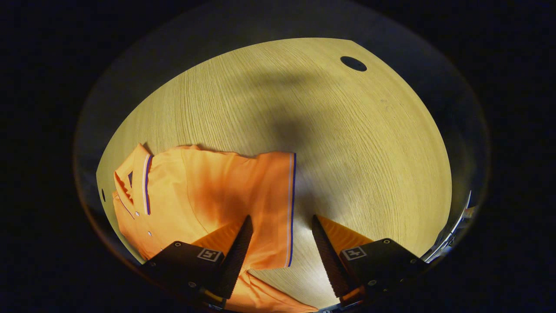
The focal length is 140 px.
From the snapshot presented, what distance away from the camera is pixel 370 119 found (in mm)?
146

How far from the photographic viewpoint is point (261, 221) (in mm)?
131

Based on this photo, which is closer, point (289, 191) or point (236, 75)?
point (289, 191)

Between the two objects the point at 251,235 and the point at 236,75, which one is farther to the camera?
the point at 236,75

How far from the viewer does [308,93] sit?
0.15m

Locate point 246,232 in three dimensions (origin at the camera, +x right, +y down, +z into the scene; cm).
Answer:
(-3.0, 7.7, 11.2)

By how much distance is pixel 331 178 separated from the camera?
0.454 feet

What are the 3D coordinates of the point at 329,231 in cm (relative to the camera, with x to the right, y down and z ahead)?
(4.3, 7.0, 10.0)

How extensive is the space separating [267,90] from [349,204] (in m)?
0.18

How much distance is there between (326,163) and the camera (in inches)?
5.52

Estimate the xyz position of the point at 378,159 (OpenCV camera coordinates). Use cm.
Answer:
(12.2, -0.1, 13.9)

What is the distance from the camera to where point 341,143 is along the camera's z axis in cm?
14.2

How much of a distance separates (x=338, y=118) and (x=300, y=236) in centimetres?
16.0

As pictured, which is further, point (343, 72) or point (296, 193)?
point (343, 72)

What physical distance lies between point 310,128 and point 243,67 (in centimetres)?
15.2

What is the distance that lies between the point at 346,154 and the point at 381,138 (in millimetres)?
62

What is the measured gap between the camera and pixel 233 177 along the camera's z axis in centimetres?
13.8

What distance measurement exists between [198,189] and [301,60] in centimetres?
25.3

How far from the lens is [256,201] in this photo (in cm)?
13.4

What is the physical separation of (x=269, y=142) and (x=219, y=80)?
0.14 metres

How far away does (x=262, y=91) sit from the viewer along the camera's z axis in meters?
0.15
